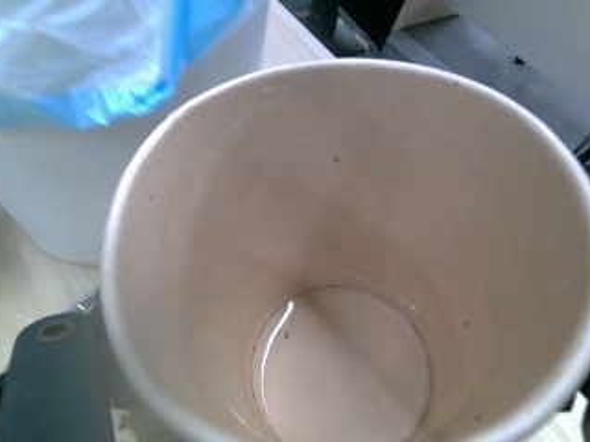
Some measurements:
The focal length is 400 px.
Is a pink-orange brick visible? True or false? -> false
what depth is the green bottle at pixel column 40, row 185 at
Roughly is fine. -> no green bottle visible
What's the z-distance of the bin at pixel column 85, row 150 from the camera? Roughly is fine. -> 21 cm
Which one is farther, camera-wise: the spot at column 327, row 26 or the spot at column 39, row 192? -> the spot at column 327, row 26
What's the z-distance of the spot at column 93, row 78 from the camera? Roughly is fine. -> 16 cm
